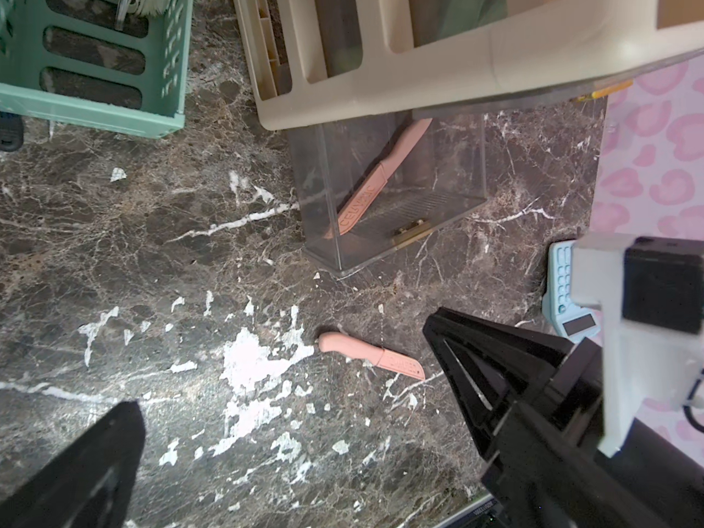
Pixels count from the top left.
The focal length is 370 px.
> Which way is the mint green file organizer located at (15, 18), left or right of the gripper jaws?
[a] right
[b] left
b
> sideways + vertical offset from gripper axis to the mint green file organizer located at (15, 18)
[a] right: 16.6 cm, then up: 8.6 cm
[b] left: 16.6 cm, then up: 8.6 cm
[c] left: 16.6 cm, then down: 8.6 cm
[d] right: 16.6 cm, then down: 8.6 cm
b
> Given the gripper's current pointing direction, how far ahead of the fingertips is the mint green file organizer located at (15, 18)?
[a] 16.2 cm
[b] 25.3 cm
a
